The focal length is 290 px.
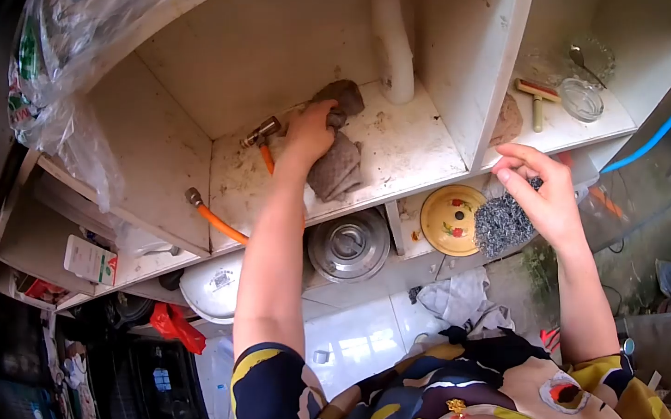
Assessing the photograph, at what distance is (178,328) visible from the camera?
0.686 meters

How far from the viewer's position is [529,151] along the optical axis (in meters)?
0.245

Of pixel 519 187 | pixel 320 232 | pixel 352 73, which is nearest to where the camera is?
pixel 519 187

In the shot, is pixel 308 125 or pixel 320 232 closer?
pixel 308 125

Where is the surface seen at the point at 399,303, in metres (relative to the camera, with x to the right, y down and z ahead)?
(0.309, 0.466, 1.336)

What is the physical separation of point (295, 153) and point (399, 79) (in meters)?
0.218

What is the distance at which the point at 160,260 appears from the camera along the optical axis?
1.654ft

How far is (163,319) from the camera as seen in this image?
672 mm

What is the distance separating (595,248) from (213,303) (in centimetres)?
167.6

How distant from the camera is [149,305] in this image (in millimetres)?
737

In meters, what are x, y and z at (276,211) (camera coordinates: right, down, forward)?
(-0.073, 0.002, 0.349)

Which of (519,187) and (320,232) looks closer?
(519,187)

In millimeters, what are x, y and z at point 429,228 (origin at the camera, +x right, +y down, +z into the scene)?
(258, 52, 752)

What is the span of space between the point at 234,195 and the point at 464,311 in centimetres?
106.0

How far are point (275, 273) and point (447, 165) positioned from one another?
0.992ft

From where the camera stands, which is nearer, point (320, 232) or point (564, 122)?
point (564, 122)

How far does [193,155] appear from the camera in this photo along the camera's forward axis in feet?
1.633

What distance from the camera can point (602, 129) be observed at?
1.182ft

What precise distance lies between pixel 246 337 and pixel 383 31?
0.454 metres

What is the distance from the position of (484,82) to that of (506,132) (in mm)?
171

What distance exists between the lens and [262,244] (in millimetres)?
331

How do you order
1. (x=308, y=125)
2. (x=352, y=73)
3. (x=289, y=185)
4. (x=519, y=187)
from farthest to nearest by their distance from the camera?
(x=352, y=73)
(x=308, y=125)
(x=289, y=185)
(x=519, y=187)

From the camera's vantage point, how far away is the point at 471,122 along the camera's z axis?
13.31 inches
